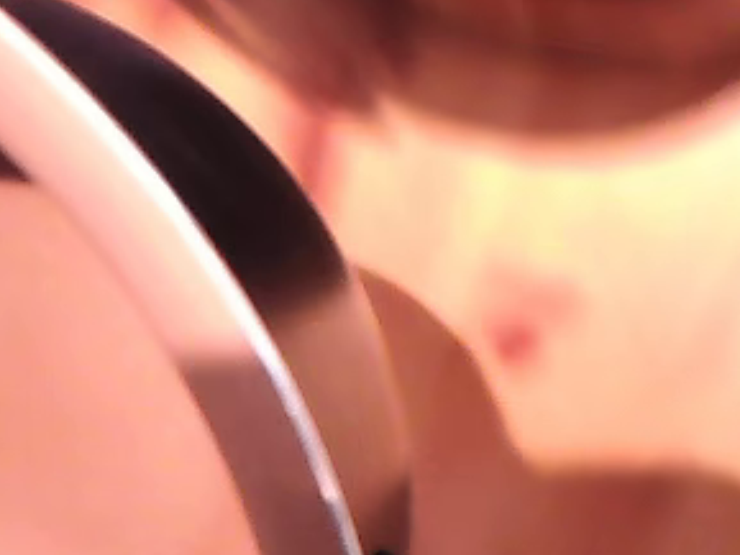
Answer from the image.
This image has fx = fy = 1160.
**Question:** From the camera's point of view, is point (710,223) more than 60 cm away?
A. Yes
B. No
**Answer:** B.

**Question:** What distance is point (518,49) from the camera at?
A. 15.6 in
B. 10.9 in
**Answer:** A.

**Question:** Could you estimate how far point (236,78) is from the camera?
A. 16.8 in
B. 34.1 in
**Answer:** A.

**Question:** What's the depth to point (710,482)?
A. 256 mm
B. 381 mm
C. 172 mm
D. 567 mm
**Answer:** B.

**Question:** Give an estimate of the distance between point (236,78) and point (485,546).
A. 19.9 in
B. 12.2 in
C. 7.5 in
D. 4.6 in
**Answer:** C.

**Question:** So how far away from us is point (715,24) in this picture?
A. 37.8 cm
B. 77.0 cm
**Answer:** A.

